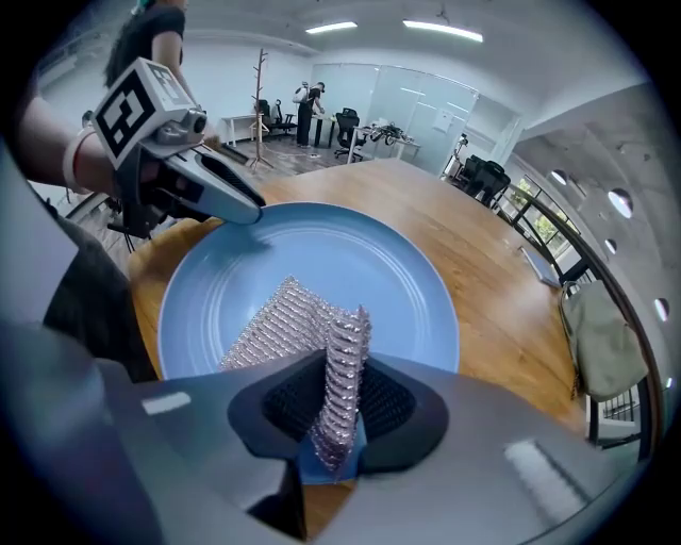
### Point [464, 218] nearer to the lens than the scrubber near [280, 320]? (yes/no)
no

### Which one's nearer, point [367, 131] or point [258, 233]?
That's point [258, 233].

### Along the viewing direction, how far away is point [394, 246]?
Estimated at 18.6 cm.

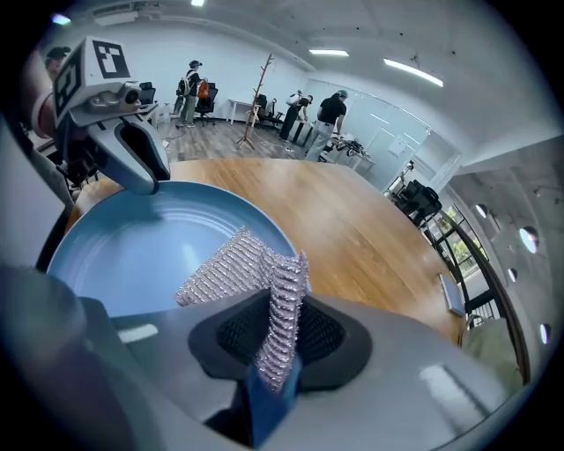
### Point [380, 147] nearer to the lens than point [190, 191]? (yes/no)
no

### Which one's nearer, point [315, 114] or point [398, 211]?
That's point [398, 211].

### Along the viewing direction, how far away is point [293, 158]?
Estimated at 267.8 cm.

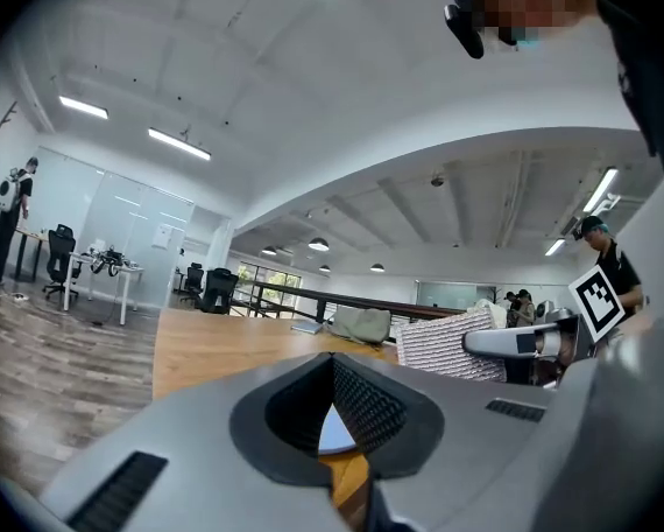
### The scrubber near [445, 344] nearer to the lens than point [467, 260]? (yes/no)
yes

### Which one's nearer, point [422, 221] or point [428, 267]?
That's point [422, 221].

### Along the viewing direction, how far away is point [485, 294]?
Estimated at 437.8 cm.

